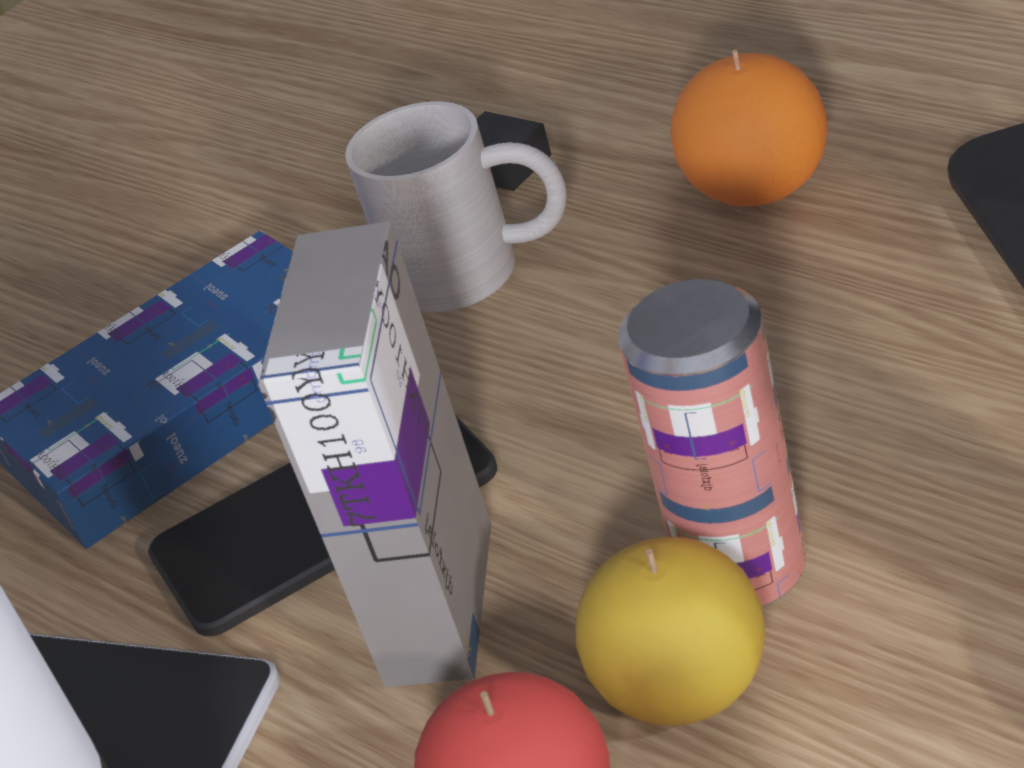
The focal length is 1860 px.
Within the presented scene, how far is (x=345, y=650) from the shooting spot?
2.552 feet

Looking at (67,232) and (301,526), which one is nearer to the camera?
(301,526)

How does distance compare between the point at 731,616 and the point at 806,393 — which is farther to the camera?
the point at 806,393

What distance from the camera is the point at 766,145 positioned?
901 mm

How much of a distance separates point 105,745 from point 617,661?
225 mm

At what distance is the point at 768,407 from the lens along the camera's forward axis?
687 millimetres

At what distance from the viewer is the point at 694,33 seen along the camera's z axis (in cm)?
109.4

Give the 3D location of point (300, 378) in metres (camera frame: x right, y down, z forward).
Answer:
(-0.074, -0.002, 0.650)

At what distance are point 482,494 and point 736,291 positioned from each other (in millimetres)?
196

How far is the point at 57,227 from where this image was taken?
3.585 ft

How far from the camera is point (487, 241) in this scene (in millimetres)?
929

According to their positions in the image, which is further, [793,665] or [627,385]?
[627,385]

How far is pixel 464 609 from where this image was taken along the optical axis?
2.449 ft

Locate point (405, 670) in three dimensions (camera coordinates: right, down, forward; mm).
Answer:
(-43, 115, 748)

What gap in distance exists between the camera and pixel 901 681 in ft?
2.29

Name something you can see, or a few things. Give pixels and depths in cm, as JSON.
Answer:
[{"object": "box", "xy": [379, 452], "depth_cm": 67.0}]

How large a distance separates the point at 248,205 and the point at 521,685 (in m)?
0.48

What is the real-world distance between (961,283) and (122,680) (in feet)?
1.38
